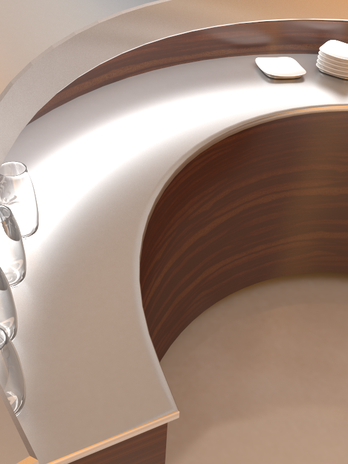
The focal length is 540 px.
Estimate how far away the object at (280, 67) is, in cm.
178.2
